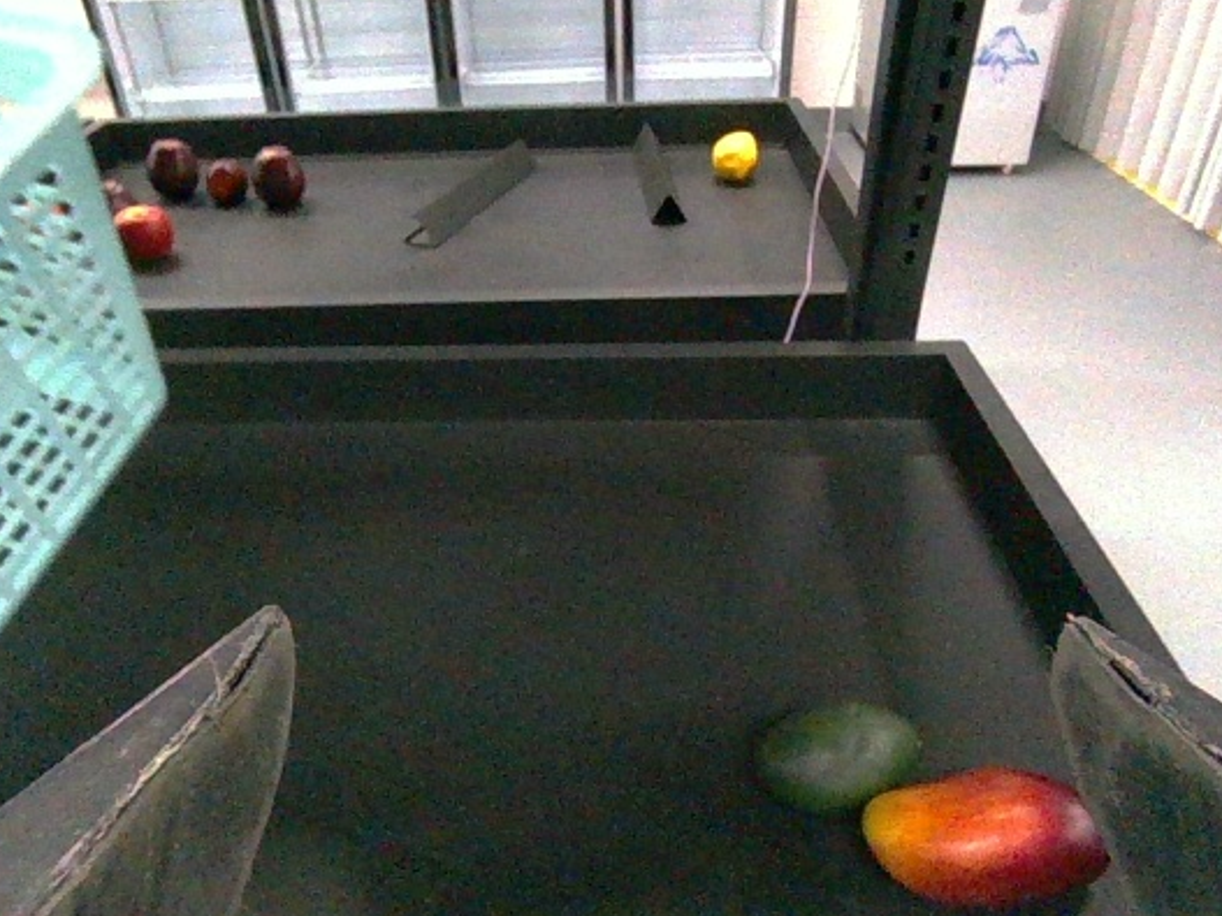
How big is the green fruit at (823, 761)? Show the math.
Real size ~ 9.2 cm
Opposite edges: (758, 775), (919, 741)
Apparent size = sqrt((919 - 758)**2 + (775 - 741)**2) = 165 px
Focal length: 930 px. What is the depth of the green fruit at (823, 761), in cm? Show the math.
Depth = focal length * real size / apparent size = 930 * 9.2 / 165 = 51.9 cm
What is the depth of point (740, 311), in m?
0.93
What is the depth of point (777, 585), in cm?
68.7
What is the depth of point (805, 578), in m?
0.69
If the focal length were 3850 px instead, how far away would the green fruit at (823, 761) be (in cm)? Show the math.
Depth = focal length * real size / apparent size = 3850 * 9.2 / 165 = 214.7 cm
